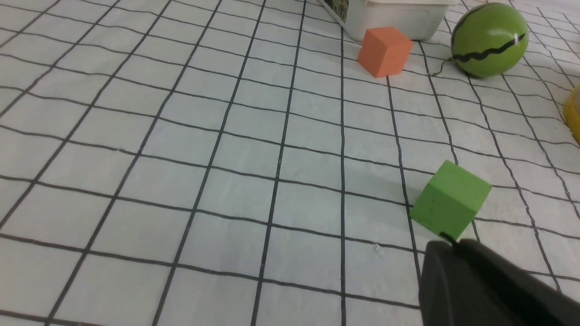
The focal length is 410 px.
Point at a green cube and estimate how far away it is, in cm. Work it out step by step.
Location: (454, 195)
Endpoints: (431, 231), (468, 171)
Size in pixels = √((468 − 431)² + (231 − 171)²) = 70 px
True size ≈ 4.8 cm
Distance = focal length × true size / size in pixels = 410 × 4.8 / 70 = 28.1 cm
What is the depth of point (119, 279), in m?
0.220
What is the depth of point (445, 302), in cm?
9.3
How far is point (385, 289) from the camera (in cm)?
24.6
